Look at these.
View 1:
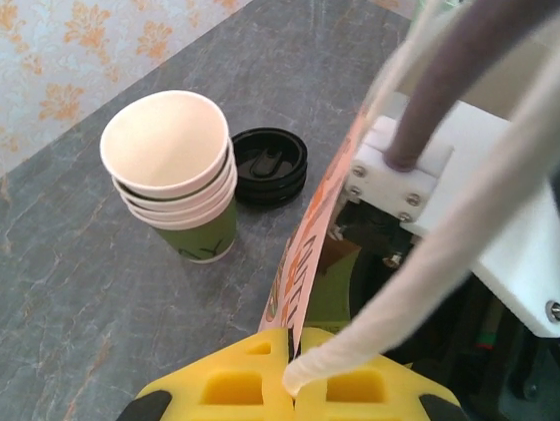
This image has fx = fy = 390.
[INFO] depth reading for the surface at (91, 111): 50.5 centimeters
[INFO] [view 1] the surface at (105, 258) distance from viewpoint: 40.4 centimeters
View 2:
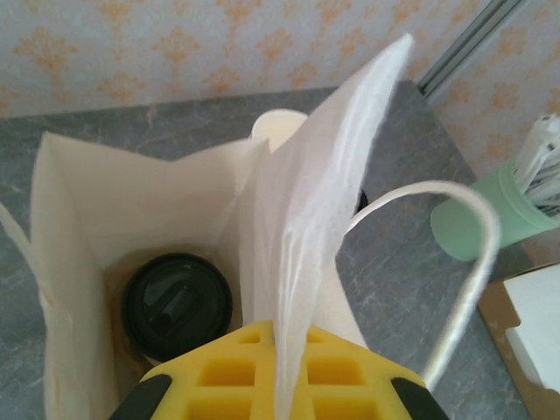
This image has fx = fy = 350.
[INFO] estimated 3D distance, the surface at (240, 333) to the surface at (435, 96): 82.6 centimeters
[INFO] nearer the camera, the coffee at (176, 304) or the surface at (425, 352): the coffee at (176, 304)
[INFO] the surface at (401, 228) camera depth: 54.8 centimeters
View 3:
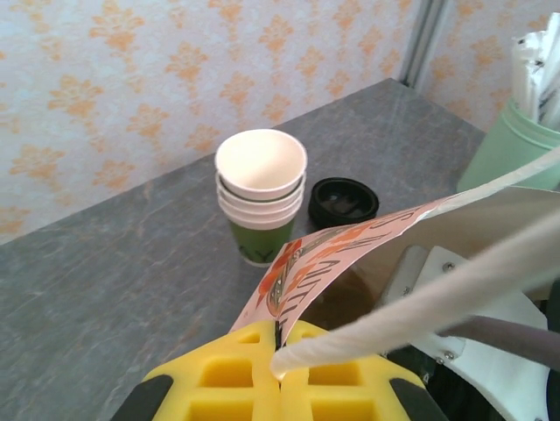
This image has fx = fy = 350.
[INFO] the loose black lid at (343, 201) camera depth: 47.2 centimeters
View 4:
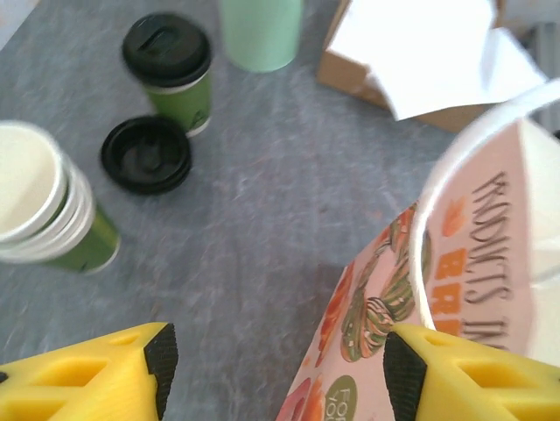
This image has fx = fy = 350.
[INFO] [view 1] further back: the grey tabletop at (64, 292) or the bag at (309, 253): the grey tabletop
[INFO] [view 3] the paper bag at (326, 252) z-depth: 11.0 centimeters
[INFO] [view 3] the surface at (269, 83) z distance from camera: 55.6 centimeters
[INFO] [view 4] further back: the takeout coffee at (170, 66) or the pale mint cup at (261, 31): the pale mint cup
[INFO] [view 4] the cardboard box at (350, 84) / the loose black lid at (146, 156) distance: 27.4 centimeters
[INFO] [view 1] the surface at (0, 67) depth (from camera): 39.5 centimeters
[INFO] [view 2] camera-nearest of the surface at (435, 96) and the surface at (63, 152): the surface at (63, 152)
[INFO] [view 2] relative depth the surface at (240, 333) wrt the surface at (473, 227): -42.1 centimeters
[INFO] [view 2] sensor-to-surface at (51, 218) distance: 14.9 centimeters
